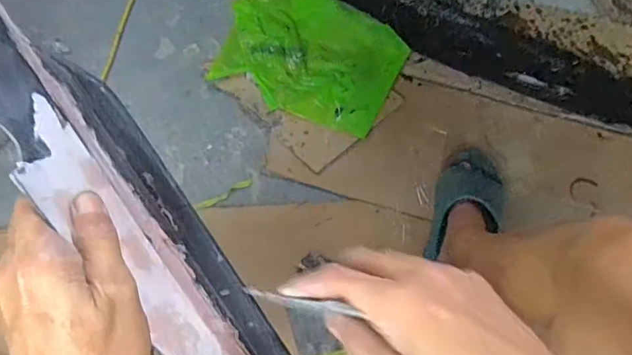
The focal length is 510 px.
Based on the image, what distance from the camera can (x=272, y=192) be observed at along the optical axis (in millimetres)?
891

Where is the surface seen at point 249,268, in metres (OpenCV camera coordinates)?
(-0.109, 0.149, 0.825)

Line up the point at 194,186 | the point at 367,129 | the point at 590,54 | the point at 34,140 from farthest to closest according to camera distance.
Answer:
the point at 590,54 > the point at 367,129 > the point at 194,186 > the point at 34,140

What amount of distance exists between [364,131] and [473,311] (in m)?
0.733

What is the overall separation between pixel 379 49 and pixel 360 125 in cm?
18.4

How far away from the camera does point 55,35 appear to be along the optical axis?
101.7cm

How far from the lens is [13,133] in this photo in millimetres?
255

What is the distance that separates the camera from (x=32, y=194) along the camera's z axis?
24.4 centimetres

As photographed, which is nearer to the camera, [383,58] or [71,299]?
[71,299]

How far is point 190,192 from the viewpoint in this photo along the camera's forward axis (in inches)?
34.27

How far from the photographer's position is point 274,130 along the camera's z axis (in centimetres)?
94.1

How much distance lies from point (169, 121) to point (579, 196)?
0.773 metres

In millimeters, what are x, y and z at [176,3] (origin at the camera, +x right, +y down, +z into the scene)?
(-308, -383, 1099)

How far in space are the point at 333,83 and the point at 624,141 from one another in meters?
0.581

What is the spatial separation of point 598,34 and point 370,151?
640mm

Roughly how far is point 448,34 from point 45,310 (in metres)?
1.061

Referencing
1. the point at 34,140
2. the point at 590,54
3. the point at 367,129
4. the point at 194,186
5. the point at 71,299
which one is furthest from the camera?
the point at 590,54

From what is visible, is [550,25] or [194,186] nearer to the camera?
[194,186]

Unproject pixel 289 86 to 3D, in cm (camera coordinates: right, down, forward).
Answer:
(-5.2, -17.8, 98.2)

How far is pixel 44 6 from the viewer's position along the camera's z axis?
103.9 centimetres

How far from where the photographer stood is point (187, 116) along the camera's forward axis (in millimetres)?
952

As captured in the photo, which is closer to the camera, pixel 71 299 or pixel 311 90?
pixel 71 299

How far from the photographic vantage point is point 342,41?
1.042 metres
